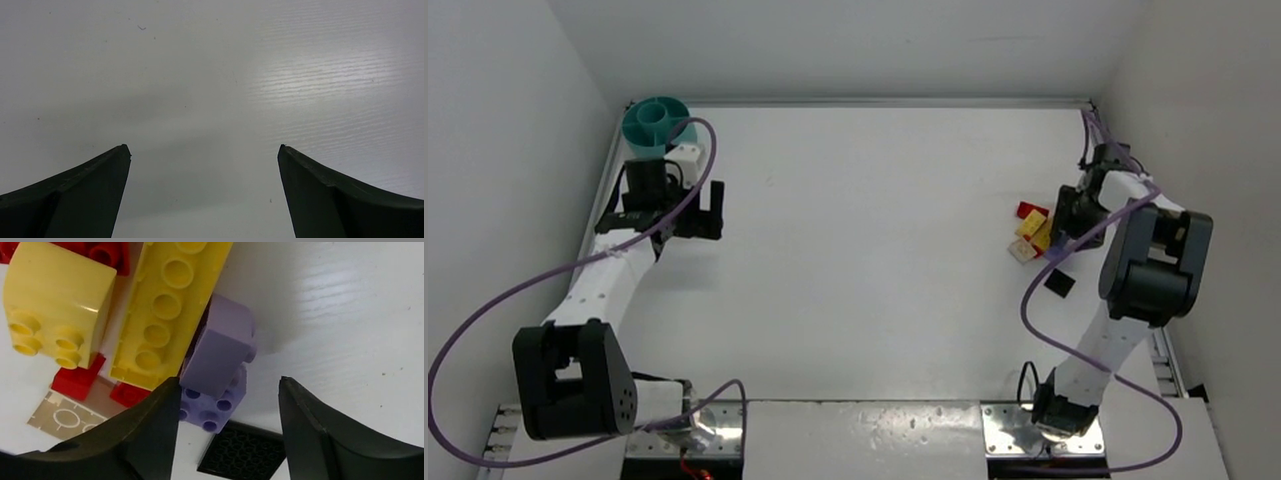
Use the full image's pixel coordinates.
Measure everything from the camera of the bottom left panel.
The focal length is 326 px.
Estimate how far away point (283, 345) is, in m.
0.161
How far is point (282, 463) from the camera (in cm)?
20.9
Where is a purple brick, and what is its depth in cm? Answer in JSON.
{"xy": [217, 352], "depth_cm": 12.8}
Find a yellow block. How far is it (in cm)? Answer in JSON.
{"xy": [56, 298], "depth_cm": 11.3}
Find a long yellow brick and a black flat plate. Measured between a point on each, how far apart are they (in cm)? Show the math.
Long yellow brick: pixel (172, 282), depth ≈ 13.1 cm
Black flat plate: pixel (242, 454), depth ≈ 19.9 cm
Offset in the image plane ≈ 10.0 cm
Depth offset = 19.9 - 13.1 = 6.8 cm
Total distance = √(offset in the image plane² + depth offset²) = √(10.0² + 6.8²) = 12.1 cm
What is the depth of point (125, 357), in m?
0.152
